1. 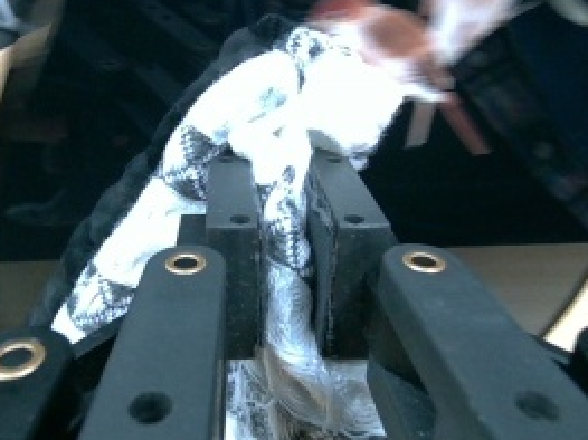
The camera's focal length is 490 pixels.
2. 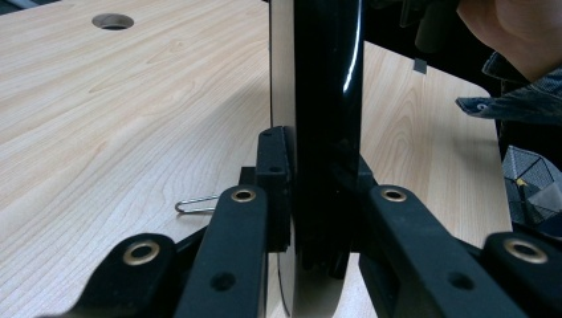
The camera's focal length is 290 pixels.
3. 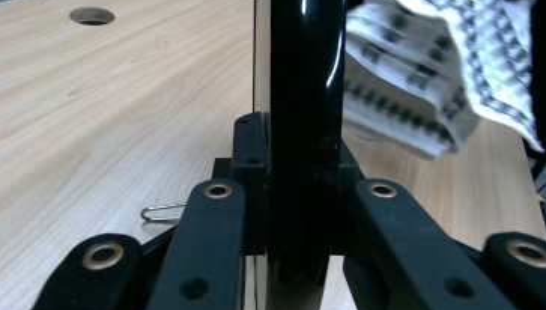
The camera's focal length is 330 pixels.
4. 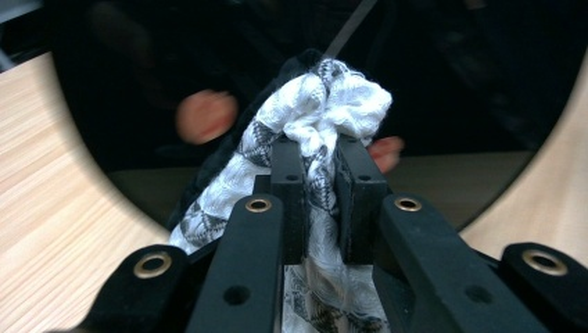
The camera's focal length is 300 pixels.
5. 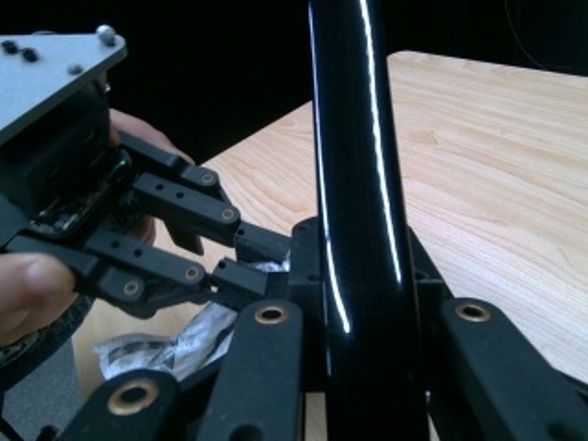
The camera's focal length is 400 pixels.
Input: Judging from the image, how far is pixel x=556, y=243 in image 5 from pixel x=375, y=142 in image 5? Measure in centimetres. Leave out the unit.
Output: 27.8
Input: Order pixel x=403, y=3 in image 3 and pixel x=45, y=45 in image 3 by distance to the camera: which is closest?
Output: pixel x=403, y=3 in image 3
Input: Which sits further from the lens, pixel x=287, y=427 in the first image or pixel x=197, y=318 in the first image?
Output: pixel x=287, y=427 in the first image
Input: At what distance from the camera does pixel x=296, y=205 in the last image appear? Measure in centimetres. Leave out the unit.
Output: 43.0
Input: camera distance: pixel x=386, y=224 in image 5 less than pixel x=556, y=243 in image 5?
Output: yes
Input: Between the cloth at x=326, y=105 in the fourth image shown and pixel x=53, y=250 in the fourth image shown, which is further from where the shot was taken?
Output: pixel x=53, y=250 in the fourth image shown
